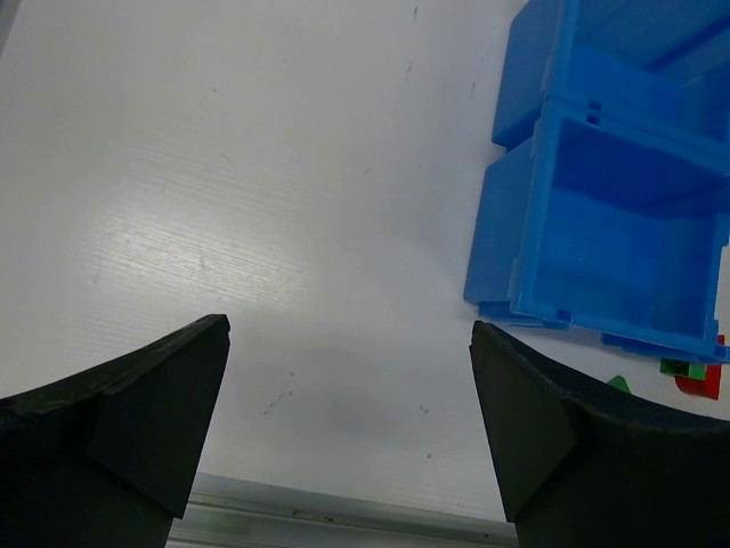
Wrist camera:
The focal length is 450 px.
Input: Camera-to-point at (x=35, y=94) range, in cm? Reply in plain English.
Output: Roughly 33.4 cm from the viewpoint.
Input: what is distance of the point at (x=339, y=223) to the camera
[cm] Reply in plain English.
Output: I'd say 38.1 cm.
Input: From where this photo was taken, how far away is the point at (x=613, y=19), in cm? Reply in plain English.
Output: It's about 40.7 cm away.
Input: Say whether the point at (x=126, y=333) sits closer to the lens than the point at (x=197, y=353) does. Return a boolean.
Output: false
